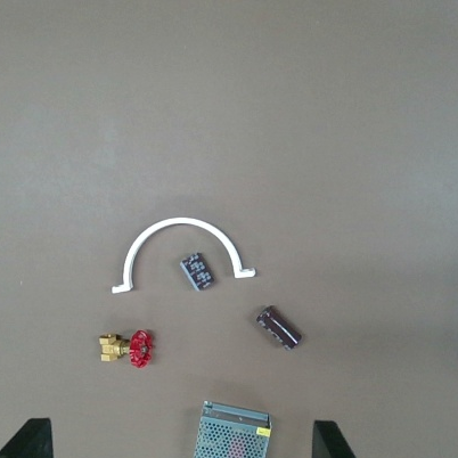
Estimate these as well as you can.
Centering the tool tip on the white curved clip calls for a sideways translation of 5 cm right.
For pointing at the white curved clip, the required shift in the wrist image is up.
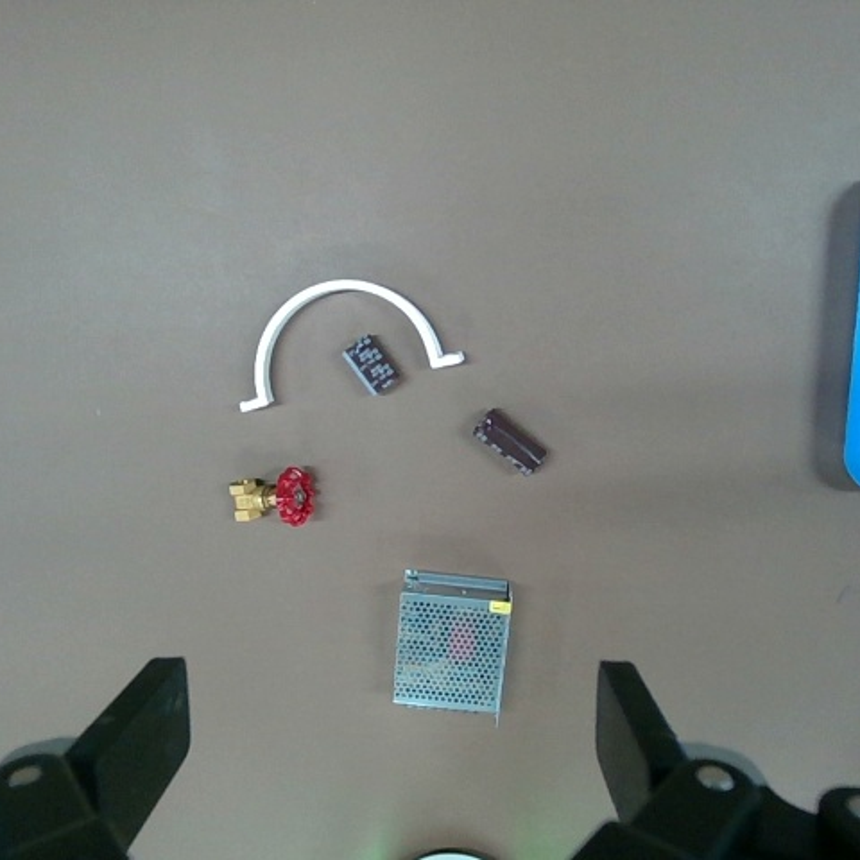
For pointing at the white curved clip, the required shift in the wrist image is up.
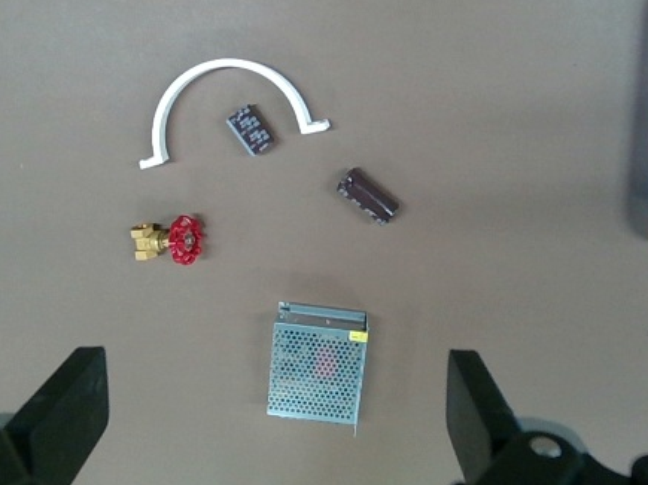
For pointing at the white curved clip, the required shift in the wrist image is up.
